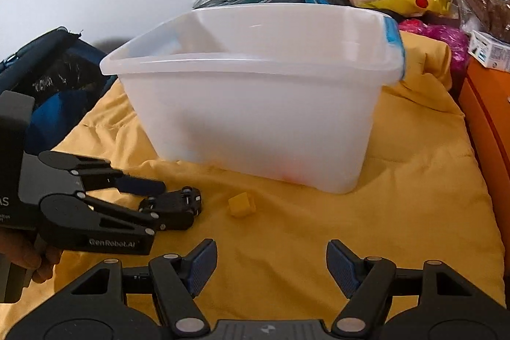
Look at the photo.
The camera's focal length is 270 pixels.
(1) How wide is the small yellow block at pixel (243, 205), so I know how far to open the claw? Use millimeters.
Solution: 25 mm
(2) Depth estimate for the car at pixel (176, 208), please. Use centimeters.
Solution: 24.3 cm
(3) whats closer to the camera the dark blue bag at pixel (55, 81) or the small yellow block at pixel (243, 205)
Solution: the small yellow block
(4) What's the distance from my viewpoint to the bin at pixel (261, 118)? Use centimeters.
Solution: 21.8 cm
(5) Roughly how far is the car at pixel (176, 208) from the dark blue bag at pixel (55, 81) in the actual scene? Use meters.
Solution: 1.031 m
